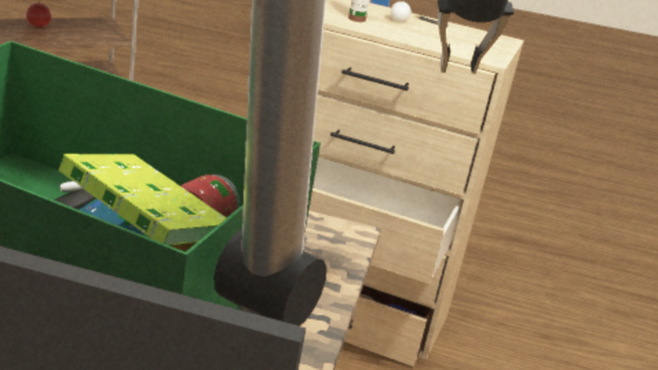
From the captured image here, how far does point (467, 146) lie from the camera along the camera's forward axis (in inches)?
92.70

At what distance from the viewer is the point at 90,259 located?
1.239 m

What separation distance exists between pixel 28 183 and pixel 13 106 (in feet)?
0.498

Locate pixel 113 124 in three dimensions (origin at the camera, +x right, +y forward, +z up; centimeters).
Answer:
(-36.8, 165.0, 10.4)

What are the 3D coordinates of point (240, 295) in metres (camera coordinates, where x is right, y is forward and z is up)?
(-0.107, 1.172, -0.133)

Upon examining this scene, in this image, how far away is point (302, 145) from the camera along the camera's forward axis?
3.470ft

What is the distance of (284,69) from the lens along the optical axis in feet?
3.268

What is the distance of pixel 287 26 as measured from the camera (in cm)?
96.9

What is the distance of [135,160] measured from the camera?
1.446 metres

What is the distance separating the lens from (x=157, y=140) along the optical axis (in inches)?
64.00

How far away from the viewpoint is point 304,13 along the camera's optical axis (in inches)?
38.02

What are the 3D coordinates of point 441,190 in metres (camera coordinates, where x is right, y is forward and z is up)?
(0.274, 2.436, -0.014)

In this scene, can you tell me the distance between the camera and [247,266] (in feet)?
3.809

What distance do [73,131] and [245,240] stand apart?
672 mm
